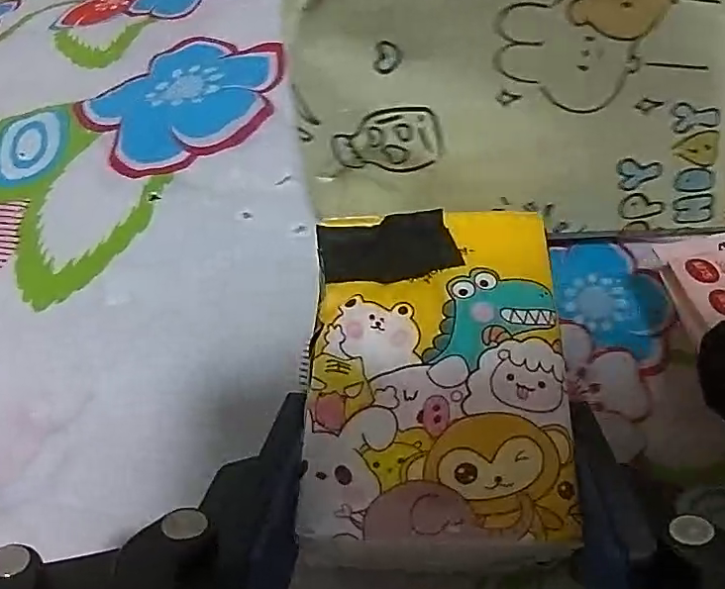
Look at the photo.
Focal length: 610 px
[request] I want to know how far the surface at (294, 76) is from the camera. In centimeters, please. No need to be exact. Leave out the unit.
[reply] 12
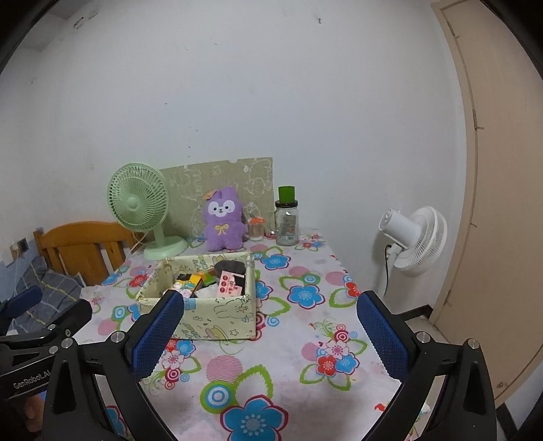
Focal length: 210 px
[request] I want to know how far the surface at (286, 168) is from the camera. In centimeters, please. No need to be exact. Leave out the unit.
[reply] 74
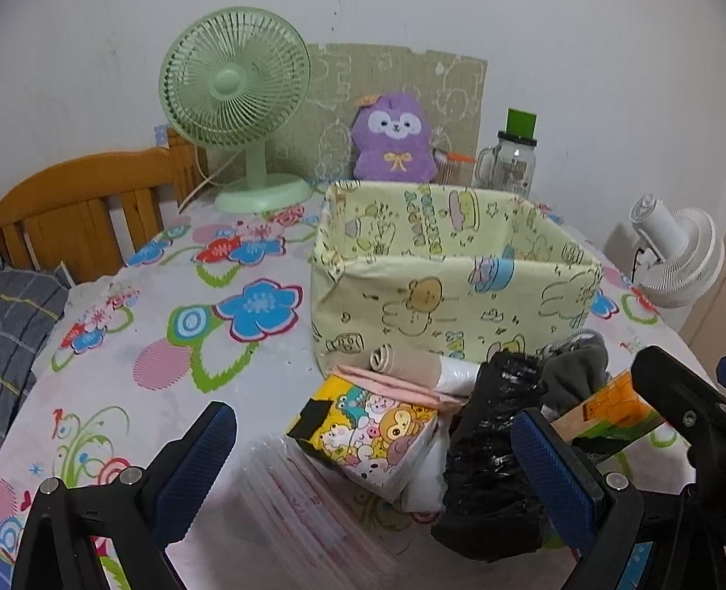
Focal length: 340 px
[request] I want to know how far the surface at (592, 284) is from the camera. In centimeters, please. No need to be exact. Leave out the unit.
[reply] 19
